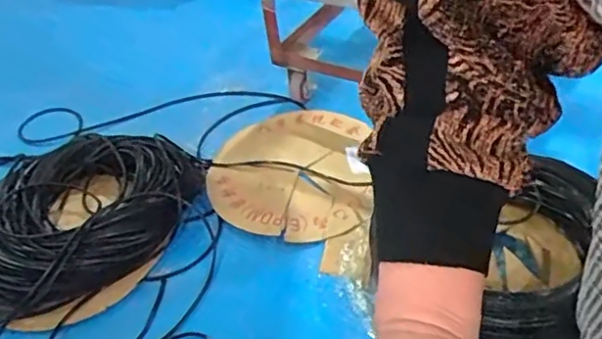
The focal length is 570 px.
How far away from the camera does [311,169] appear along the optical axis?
4.634 ft

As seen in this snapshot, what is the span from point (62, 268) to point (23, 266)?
77mm

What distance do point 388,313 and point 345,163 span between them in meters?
1.131

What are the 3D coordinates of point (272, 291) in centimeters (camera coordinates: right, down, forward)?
(-5.9, 25.2, 116.6)

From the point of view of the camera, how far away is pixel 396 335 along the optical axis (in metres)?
0.284

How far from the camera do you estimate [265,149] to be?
148.8 cm

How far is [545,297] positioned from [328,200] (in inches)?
23.44

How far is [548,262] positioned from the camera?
0.839 meters

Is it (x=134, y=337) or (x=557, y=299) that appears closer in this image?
(x=557, y=299)

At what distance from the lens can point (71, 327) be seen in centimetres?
114.1

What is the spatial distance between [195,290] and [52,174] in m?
0.527

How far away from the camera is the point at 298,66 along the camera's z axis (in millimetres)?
1526

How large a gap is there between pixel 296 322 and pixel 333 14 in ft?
3.322

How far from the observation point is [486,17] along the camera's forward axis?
31.1cm

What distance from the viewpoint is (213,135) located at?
1576 millimetres

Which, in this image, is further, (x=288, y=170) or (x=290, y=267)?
(x=288, y=170)

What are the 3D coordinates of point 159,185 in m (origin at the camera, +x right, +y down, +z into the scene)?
(-0.325, 0.038, 1.303)

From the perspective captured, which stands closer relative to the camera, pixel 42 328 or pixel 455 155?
pixel 455 155

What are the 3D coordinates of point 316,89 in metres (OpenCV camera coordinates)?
(0.043, -0.221, 1.597)

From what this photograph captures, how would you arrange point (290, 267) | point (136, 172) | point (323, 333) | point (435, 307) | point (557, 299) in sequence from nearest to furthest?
1. point (435, 307)
2. point (557, 299)
3. point (323, 333)
4. point (290, 267)
5. point (136, 172)

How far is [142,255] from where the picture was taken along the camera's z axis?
1.228 m

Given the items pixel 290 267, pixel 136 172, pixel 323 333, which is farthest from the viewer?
pixel 136 172

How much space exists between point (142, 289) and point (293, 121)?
62.1 centimetres
